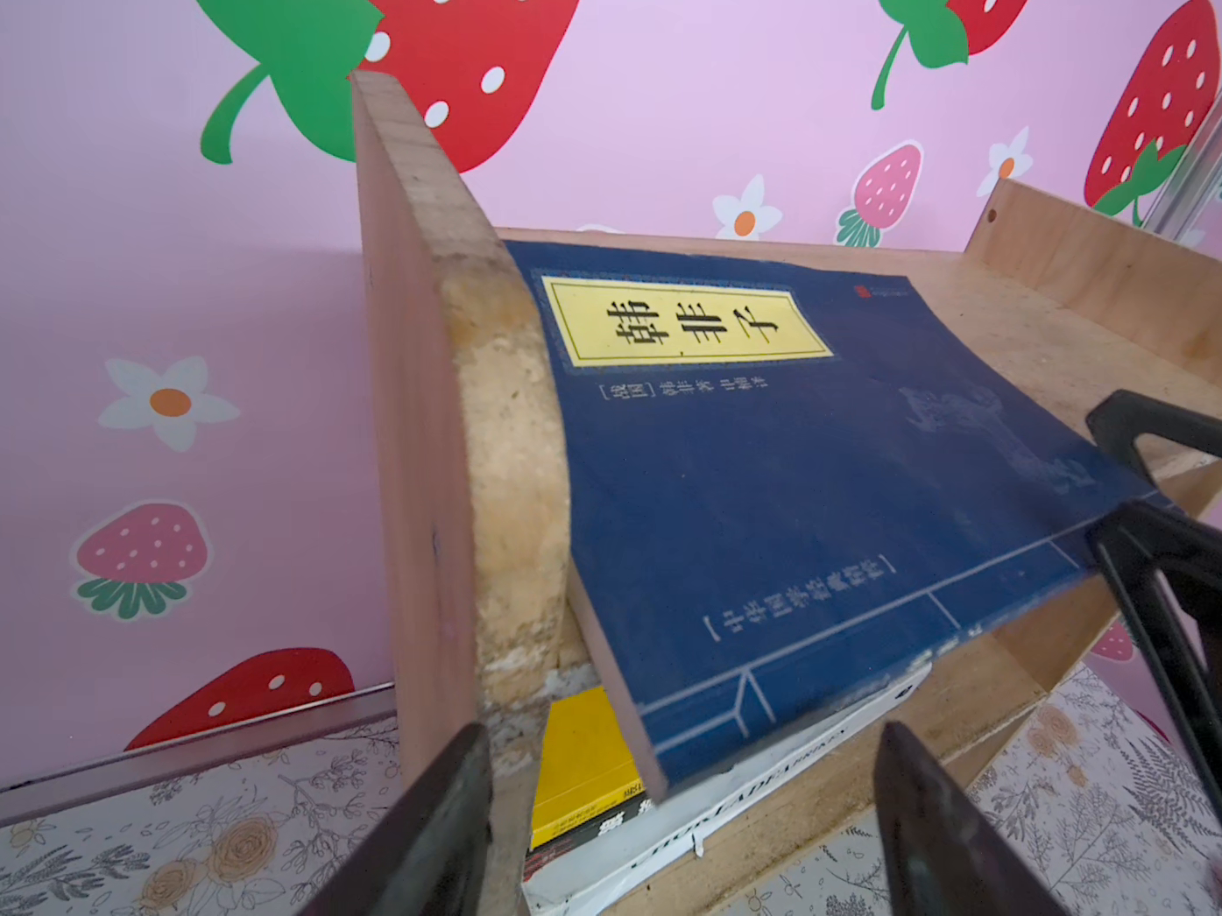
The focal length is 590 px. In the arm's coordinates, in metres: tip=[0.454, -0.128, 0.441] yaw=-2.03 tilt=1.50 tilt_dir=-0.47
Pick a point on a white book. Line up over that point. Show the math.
White book: at (609, 866)
Where the gripper would land: (681, 758)
Error right in the picture: about 0.002 m
Error up in the picture: about 0.067 m, ignoring height (the point only appears below the landing spot because of the viewpoint)
Picture right, in the arm's axes = (cos(yaw), sin(yaw)) = (cos(-2.03), sin(-2.03)) = (-0.443, -0.896)
Picture up, in the arm's axes = (-sin(yaw), cos(yaw)) = (0.896, -0.443)
Move = error right * picture right + error up * picture up = 0.002 * (-0.443, -0.896) + 0.067 * (0.896, -0.443) = (0.059, -0.031) m
Target = tip + move = (0.454, -0.128) + (0.059, -0.031) = (0.513, -0.159) m
Length of the move = sqrt(0.059^2 + (-0.031)^2) = 0.067 m
Lined up before moving (within 0.02 m)? 0.067 >= 0.02, so no
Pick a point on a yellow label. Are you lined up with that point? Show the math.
Yellow label: at (626, 322)
Where the gripper would land: (681, 758)
Error right in the picture: about -0.021 m
Error up in the picture: about 0.107 m
Picture right, in the arm's axes = (cos(yaw), sin(yaw)) = (cos(-2.03), sin(-2.03)) = (-0.443, -0.896)
Picture up, in the arm's axes = (-sin(yaw), cos(yaw)) = (0.896, -0.443)
Move = error right * picture right + error up * picture up = -0.021 * (-0.443, -0.896) + 0.107 * (0.896, -0.443) = (0.105, -0.029) m
Target = tip + move = (0.454, -0.128) + (0.105, -0.029) = (0.559, -0.157) m
Length of the move = sqrt(0.105^2 + (-0.029)^2) = 0.109 m
Lined up (within 0.02 m)? 0.109 >= 0.02, so no
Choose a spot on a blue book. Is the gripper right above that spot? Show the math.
Blue book: at (830, 497)
Where the gripper would land: (681, 758)
Error right in the picture: about 0.034 m
Error up in the picture: about 0.057 m
Picture right, in the arm's axes = (cos(yaw), sin(yaw)) = (cos(-2.03), sin(-2.03)) = (-0.443, -0.896)
Picture up, in the arm's axes = (-sin(yaw), cos(yaw)) = (0.896, -0.443)
Move = error right * picture right + error up * picture up = 0.034 * (-0.443, -0.896) + 0.057 * (0.896, -0.443) = (0.036, -0.056) m
Target = tip + move = (0.454, -0.128) + (0.036, -0.056) = (0.490, -0.184) m
Length of the move = sqrt(0.036^2 + (-0.056)^2) = 0.067 m
Lined up (within 0.02 m)? 0.067 >= 0.02, so no
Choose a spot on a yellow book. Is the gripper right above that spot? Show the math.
Yellow book: at (591, 778)
Where the gripper would land: (681, 758)
Error right in the picture: about -0.010 m
Error up in the picture: about 0.077 m, ignoring height (the point only appears below the landing spot because of the viewpoint)
Picture right, in the arm's axes = (cos(yaw), sin(yaw)) = (cos(-2.03), sin(-2.03)) = (-0.443, -0.896)
Picture up, in the arm's axes = (-sin(yaw), cos(yaw)) = (0.896, -0.443)
Move = error right * picture right + error up * picture up = -0.010 * (-0.443, -0.896) + 0.077 * (0.896, -0.443) = (0.073, -0.025) m
Target = tip + move = (0.454, -0.128) + (0.073, -0.025) = (0.527, -0.153) m
Length of the move = sqrt(0.073^2 + (-0.025)^2) = 0.077 m
Lined up (within 0.02 m)? 0.077 >= 0.02, so no
